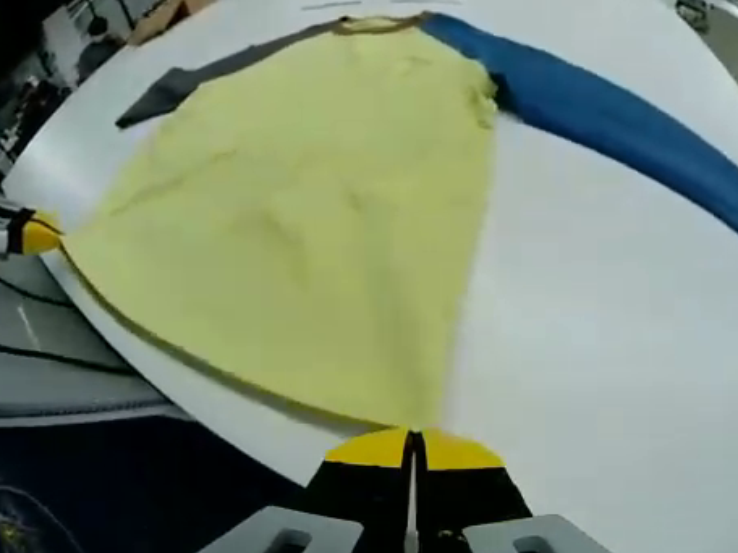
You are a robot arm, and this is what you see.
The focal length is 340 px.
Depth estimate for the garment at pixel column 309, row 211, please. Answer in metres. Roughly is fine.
0.20
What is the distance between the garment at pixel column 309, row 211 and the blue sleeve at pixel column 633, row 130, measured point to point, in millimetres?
247
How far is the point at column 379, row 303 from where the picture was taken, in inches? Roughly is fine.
6
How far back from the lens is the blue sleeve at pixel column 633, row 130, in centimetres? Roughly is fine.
19
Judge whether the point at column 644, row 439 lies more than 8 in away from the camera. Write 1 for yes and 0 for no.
0
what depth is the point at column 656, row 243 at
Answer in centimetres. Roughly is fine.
14
